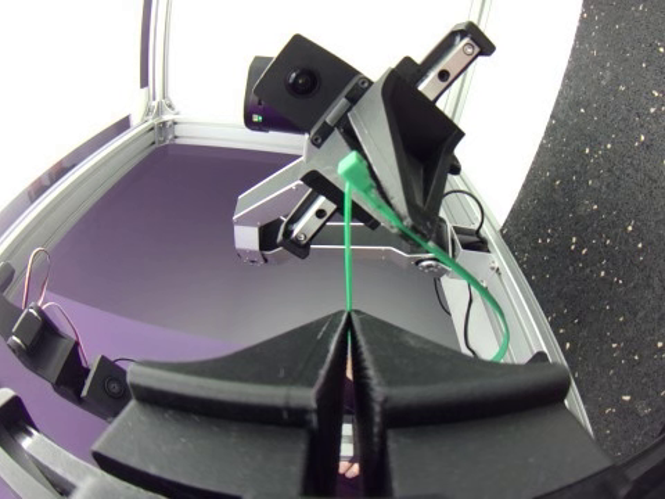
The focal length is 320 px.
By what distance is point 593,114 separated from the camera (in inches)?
9.53

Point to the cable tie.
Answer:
(347,250)

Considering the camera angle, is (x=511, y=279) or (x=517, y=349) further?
(x=511, y=279)

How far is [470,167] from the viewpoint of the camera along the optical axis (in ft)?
1.975

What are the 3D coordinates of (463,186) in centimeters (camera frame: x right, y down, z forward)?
(25.7, -12.3, 57.5)

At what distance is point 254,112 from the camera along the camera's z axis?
21.2 cm

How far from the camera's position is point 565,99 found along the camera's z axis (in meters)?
0.288

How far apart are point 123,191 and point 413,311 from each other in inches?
74.75

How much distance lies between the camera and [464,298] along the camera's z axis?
0.568 metres

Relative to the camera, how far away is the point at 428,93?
0.137 m

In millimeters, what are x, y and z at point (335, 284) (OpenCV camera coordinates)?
(16, 174, 1546)

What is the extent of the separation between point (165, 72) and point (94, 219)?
1.432 m

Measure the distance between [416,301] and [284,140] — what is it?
1.071 m

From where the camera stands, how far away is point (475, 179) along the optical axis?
0.575 metres

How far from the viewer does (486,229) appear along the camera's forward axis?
46.1 cm

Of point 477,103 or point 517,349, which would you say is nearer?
point 517,349

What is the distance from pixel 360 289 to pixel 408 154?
4.644ft

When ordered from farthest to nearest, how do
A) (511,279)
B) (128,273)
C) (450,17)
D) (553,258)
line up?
(128,273)
(450,17)
(511,279)
(553,258)
